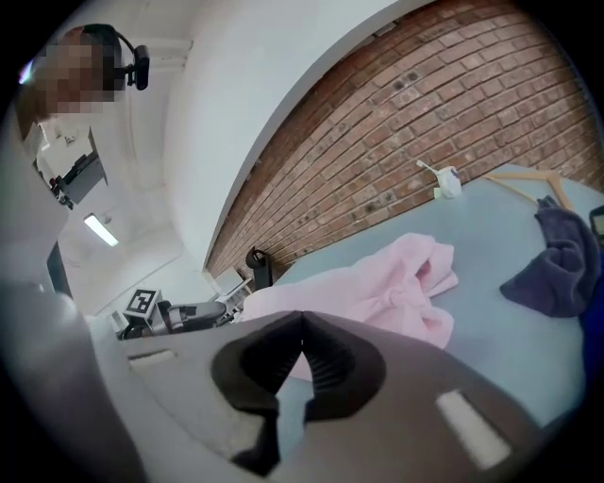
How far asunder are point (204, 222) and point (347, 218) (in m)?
1.562

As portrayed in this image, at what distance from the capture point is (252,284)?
5.741 feet

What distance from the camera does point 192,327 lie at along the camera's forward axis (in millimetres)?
184

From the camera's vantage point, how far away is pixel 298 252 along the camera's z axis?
1002 millimetres

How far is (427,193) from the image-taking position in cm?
44.1

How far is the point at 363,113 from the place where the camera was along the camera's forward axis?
426 mm

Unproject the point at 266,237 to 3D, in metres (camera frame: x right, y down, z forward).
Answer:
(-0.296, -0.030, 1.129)

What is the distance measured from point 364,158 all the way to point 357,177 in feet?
0.285

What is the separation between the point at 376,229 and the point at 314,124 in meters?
0.555

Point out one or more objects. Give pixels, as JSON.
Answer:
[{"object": "pink garment", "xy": [377, 293]}]

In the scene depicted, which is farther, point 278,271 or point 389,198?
point 278,271

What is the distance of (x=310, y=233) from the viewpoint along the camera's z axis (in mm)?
864

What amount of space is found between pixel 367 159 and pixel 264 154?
58.7 cm

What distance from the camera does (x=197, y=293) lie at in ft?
9.899

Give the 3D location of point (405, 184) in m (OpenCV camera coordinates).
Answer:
(0.409, -0.227, 0.478)

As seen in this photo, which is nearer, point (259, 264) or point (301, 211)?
point (301, 211)

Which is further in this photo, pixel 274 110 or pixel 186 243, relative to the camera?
pixel 186 243

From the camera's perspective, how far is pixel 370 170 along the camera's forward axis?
52.9 cm
